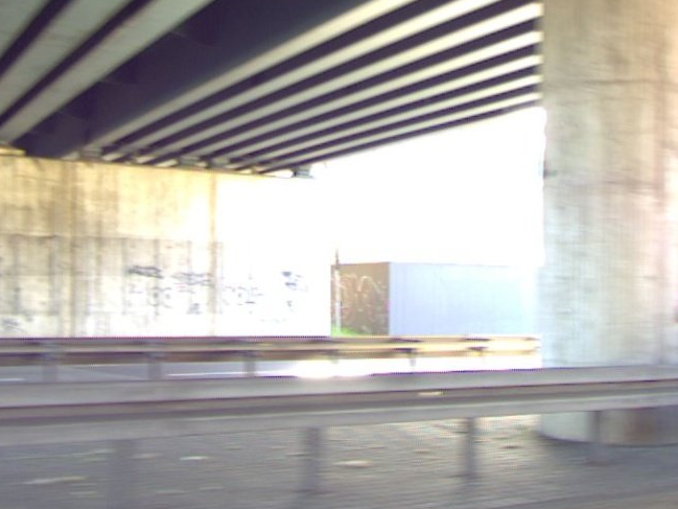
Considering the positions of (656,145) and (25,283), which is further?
(25,283)

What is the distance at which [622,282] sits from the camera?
30.4 feet

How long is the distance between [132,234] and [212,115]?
190 inches

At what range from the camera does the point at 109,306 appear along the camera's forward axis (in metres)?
27.2

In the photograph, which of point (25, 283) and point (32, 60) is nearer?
point (32, 60)

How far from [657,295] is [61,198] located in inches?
784

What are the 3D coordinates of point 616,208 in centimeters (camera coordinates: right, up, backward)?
(238, 38, -926)

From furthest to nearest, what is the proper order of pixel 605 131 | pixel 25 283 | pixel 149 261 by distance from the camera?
pixel 149 261 → pixel 25 283 → pixel 605 131

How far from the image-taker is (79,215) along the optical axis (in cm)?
2674

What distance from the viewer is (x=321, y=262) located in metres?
31.6

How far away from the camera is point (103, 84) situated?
85.3 ft

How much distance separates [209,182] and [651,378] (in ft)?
73.1

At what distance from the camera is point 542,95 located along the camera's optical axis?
9627 millimetres

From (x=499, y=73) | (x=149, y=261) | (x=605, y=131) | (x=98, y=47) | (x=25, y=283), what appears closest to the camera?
(x=605, y=131)

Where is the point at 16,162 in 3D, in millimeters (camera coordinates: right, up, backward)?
(-8270, 2280, -25668)

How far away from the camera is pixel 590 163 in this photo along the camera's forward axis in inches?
366

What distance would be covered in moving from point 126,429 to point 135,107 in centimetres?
1837

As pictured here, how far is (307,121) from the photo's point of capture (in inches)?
979

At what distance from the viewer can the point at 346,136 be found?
27.2 metres

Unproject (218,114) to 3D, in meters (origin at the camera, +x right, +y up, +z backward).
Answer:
(-2.84, 3.12, -23.85)

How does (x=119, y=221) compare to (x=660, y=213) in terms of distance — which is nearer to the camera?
(x=660, y=213)

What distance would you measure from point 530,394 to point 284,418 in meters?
2.00

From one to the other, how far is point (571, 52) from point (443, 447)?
11.9 feet
